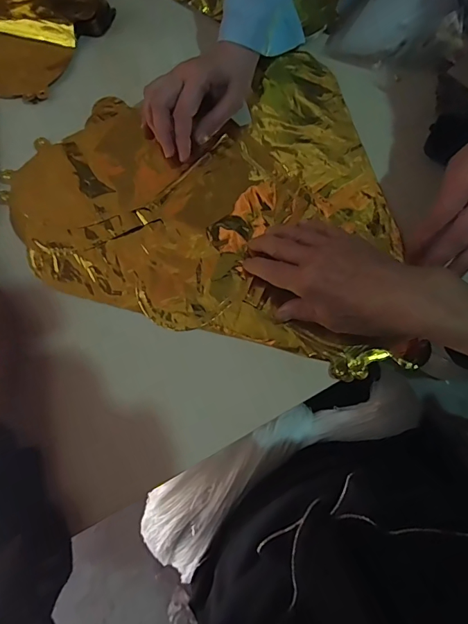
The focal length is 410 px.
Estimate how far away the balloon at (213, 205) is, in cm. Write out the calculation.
Endpoints: (34, 275), (383, 191)
Real size ≈ 37.6 cm
Size in the image = √((383 - 34)² + (275 - 191)²) = 359 px
Depth = focal length · real size / size in the image = 410 · 37.6 / 359 = 42.9 cm
